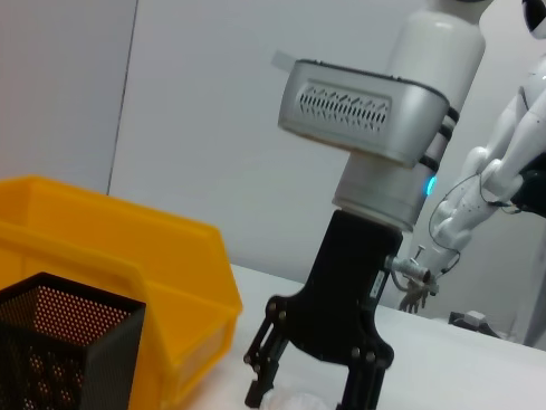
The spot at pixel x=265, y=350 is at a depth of 47.3 centimeters.
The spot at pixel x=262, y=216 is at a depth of 88.5 centimeters.
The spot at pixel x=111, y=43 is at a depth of 81.6 centimeters.
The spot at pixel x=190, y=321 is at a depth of 55.9 centimeters.
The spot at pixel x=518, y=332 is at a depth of 214.5 centimeters.
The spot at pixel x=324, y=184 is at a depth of 86.7 centimeters.
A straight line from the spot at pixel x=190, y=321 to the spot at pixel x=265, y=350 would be 10.6 centimeters long.
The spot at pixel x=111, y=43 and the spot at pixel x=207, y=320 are 41.6 centimeters apart.
